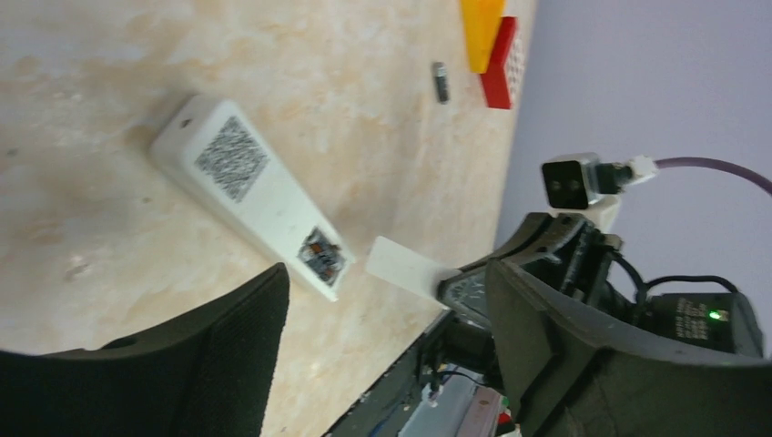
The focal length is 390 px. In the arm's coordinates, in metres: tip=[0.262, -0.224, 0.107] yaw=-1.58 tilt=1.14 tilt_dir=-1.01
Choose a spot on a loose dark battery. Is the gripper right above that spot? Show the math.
Loose dark battery: at (441, 82)
Where the gripper would land: (250, 232)
Error right in the image ≈ 0.248 m
Error up in the image ≈ 0.060 m
Image right, in the arm's axes = (cos(yaw), sin(yaw)) = (cos(-1.58), sin(-1.58)) = (-0.009, -1.000)
Image up, in the arm's axes = (-sin(yaw), cos(yaw)) = (1.000, -0.009)
Move = error right · image right + error up · image up = 0.248 · (-0.009, -1.000) + 0.060 · (1.000, -0.009) = (0.058, -0.249) m
New position = tip + move = (0.262, -0.224) + (0.058, -0.249) = (0.320, -0.473) m
Length of the move = √(0.058² + (-0.249)²) = 0.256 m
Lined up (within 0.02 m)? 0.256 ≥ 0.02, so no
